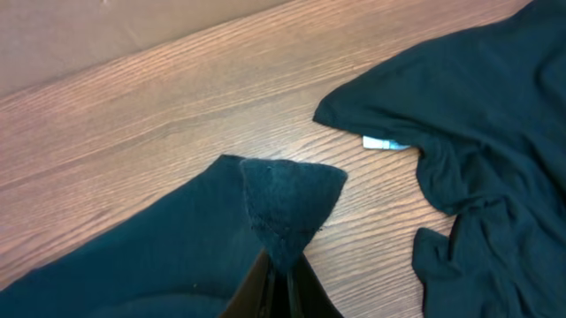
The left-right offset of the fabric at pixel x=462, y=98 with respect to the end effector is twenty-five centimetres to the right.
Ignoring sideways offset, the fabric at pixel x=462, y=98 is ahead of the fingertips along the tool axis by thirty-two centimetres.
